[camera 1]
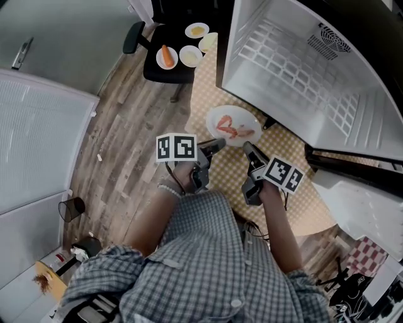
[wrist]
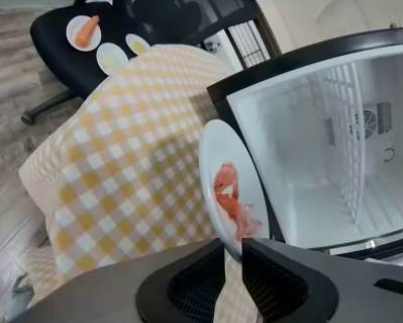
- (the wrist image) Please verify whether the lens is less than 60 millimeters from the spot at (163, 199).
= no
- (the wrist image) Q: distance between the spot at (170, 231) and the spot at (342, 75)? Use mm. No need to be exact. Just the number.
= 318
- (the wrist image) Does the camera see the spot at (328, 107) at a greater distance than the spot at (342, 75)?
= yes
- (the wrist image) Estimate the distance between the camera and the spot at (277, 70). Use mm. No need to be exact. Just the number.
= 144
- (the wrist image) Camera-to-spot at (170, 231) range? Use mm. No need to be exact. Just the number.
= 141
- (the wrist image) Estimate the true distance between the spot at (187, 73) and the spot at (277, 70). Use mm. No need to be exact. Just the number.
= 152
